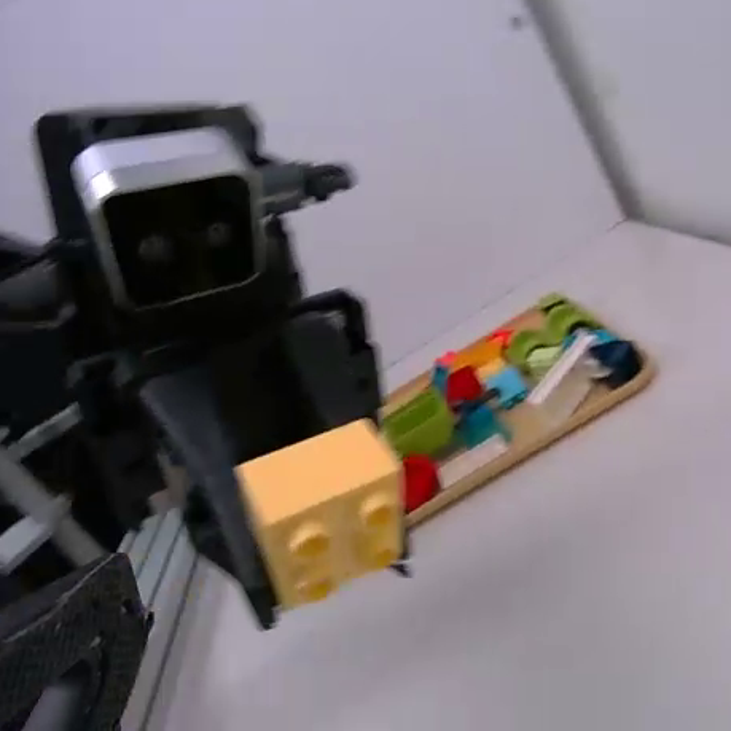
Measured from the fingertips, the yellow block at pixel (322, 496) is 4.7 centimetres away.
